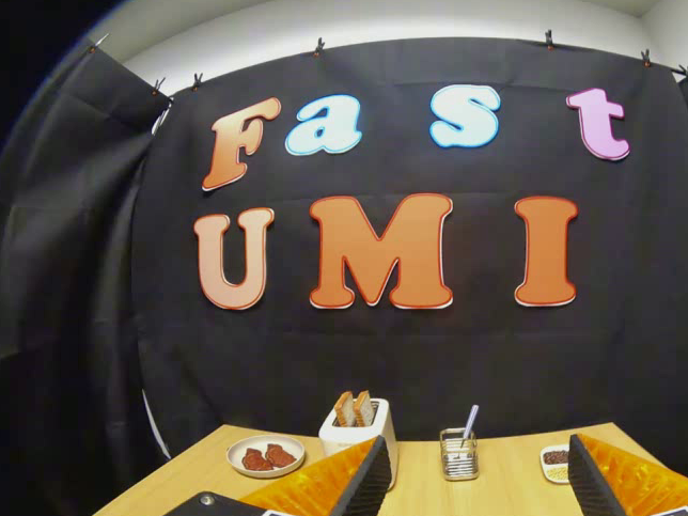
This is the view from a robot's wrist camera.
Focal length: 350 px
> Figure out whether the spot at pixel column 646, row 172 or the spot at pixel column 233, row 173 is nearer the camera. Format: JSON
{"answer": "spot at pixel column 646, row 172"}
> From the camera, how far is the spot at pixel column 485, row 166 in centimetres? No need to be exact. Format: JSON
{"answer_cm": 79}
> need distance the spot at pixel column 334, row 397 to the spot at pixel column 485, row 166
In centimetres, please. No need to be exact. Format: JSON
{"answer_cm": 77}
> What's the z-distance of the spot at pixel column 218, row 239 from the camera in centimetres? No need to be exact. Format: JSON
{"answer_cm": 101}
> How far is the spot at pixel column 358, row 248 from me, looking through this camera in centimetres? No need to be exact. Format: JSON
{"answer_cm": 84}
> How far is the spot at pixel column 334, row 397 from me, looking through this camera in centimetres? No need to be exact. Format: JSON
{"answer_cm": 84}
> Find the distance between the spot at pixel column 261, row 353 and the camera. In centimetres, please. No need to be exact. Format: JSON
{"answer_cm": 93}
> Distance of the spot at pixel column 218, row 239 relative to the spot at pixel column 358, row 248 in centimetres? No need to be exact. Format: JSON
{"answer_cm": 45}
